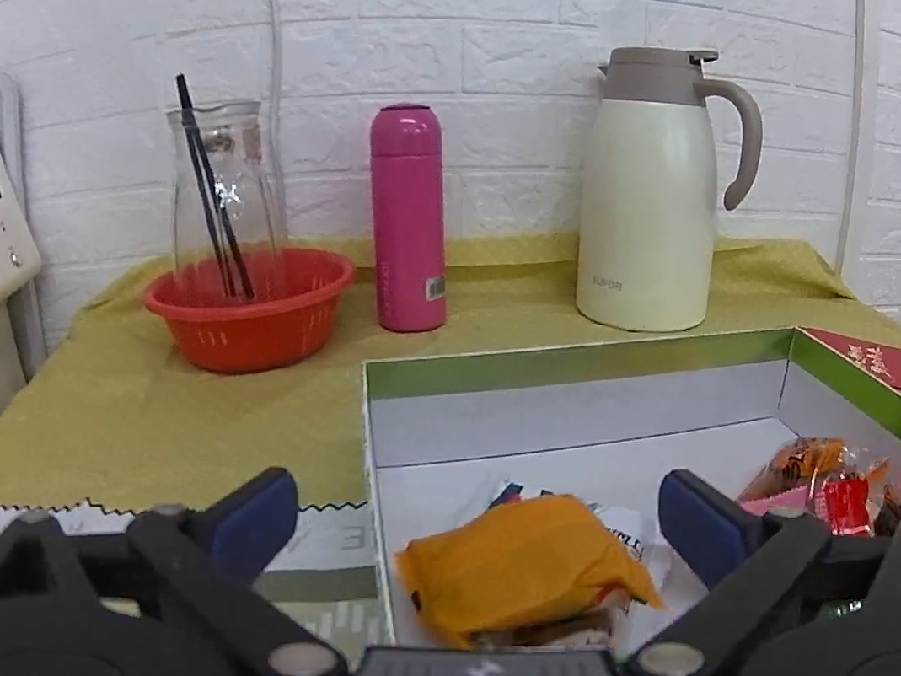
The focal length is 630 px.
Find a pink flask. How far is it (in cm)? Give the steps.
Pixel: (408, 220)
Endpoints: (404, 103), (412, 332)
Apparent span = sqrt((412 - 404)^2 + (332 - 103)^2) = 229 px
Real span: about 20.1 cm
Distance from the camera = focal length * real span / apparent span = 630 * 20.1 / 229 = 55.3 cm
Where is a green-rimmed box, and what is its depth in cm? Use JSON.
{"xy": [673, 355], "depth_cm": 36.4}
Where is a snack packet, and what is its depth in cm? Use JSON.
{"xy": [528, 561], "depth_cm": 20.5}
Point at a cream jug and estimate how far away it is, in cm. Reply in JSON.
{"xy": [652, 203], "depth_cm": 53.2}
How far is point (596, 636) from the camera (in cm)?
19.5
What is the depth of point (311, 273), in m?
0.565
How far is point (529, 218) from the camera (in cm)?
63.7
